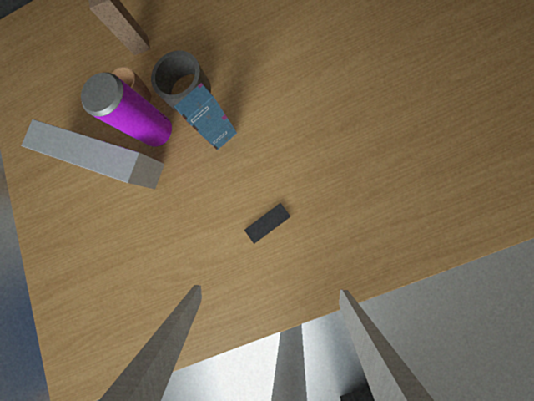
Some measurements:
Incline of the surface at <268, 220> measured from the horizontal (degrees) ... 0 degrees
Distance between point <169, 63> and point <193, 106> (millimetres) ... 180 mm
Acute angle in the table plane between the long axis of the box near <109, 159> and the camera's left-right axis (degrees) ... 19 degrees
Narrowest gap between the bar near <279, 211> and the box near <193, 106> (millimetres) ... 151 mm
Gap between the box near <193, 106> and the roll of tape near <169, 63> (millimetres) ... 61 mm
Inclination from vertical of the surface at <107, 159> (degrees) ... 90 degrees
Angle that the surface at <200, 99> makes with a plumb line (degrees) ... 89 degrees
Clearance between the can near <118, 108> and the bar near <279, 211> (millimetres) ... 230 mm
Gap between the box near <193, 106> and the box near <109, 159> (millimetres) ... 98 mm
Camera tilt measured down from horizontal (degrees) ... 80 degrees
